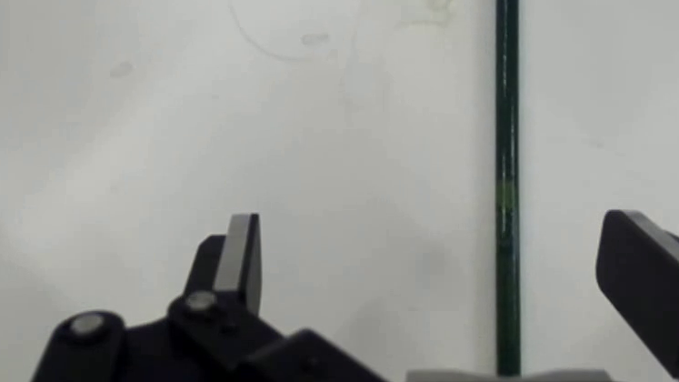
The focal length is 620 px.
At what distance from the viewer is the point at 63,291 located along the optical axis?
0.720 feet

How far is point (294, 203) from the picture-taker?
21.1cm

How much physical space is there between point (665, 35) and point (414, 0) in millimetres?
79

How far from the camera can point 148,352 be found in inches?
4.29

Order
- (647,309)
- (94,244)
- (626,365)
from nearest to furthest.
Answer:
(647,309)
(626,365)
(94,244)

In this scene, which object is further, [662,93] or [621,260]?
[662,93]

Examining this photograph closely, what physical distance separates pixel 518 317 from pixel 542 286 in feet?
0.042

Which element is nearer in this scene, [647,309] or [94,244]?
[647,309]

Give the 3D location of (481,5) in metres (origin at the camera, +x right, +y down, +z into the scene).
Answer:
(0.047, -0.062, 0.207)

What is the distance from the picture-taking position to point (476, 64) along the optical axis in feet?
0.678

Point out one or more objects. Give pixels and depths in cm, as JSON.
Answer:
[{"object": "pencil", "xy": [507, 105], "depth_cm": 20.2}, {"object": "white table", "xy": [95, 150], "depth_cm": 22.0}]

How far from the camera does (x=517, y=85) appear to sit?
0.667 ft

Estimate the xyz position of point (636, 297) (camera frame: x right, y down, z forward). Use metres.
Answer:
(0.067, 0.024, 0.146)

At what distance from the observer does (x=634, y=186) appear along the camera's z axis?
200 millimetres

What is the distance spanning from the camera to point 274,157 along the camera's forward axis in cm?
21.3

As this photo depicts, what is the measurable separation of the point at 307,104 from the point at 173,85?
0.050 meters

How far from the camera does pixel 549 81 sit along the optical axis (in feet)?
0.669
